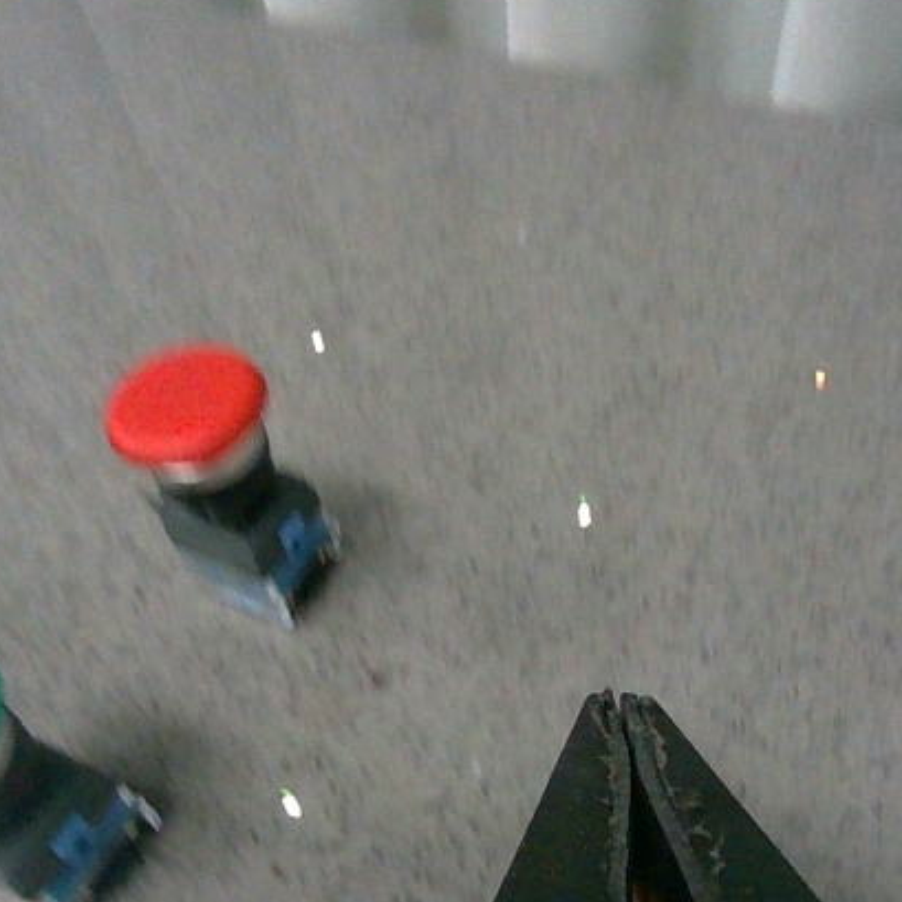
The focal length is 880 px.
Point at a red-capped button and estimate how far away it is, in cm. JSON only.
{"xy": [190, 402], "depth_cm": 20.4}
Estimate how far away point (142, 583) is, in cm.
26.8
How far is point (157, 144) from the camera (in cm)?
42.5
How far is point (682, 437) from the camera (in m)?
0.293
